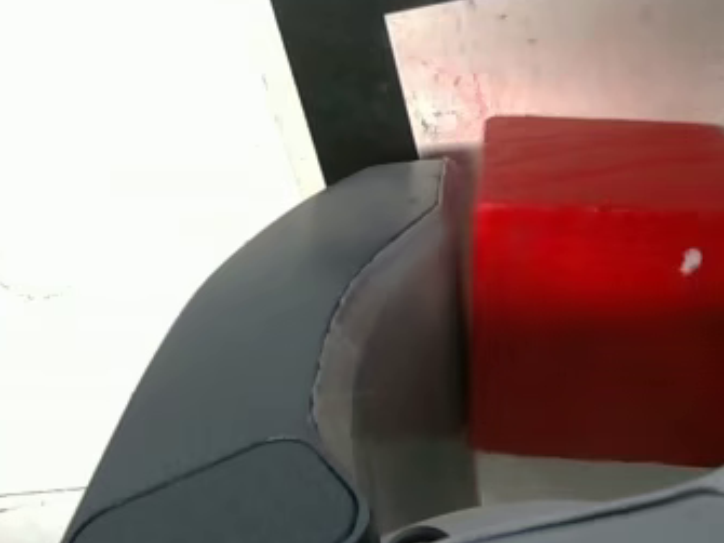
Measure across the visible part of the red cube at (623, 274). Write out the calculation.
Physical size: about 5.4 cm
Opposite edges: (613, 459), (633, 122)
Size in the image = sqrt((633 - 613)^2 + (459 - 122)^2) = 338 px
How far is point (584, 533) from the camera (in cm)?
6.1
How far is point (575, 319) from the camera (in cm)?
11.2
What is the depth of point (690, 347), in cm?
11.1
